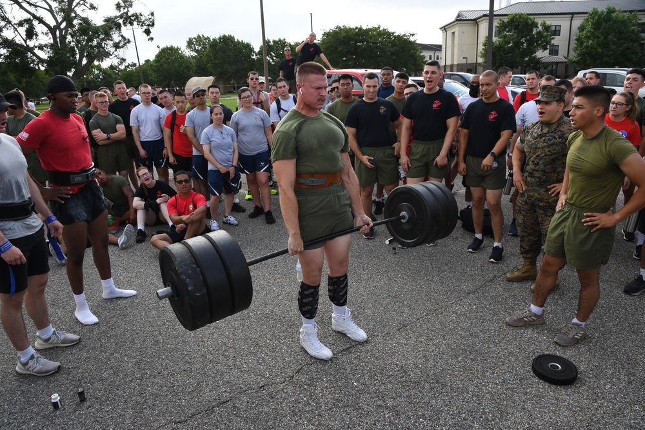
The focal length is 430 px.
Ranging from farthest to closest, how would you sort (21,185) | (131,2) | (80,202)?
(131,2) → (80,202) → (21,185)

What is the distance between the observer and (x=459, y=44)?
217 ft

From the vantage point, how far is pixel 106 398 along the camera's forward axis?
2.85 metres

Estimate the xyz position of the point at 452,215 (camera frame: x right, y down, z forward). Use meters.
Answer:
(1.00, 0.00, 3.32)

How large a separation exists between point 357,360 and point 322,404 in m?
0.52

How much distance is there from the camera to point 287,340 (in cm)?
343

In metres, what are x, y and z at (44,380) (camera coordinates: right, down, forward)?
(-1.97, 1.18, 3.08)

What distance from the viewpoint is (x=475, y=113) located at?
16.3 feet

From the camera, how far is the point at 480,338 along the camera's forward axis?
11.0 feet

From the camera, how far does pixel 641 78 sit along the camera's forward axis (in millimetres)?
5223

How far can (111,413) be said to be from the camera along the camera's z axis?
271 cm

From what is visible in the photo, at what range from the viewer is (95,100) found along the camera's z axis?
6.91 meters

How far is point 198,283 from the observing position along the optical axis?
2.37 m

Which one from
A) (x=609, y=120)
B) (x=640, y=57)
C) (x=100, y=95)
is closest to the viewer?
(x=609, y=120)

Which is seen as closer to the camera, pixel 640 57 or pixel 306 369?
pixel 306 369

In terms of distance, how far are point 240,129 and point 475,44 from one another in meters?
68.8

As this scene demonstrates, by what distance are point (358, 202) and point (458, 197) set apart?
4.56 m

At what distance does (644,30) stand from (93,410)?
6735 cm

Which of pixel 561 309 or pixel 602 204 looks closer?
pixel 602 204

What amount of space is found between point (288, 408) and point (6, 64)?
36.8 meters

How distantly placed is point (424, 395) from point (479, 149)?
3107 mm

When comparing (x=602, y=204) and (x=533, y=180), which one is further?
(x=533, y=180)

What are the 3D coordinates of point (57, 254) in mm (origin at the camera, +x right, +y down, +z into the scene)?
(-3166, 478, 5188)
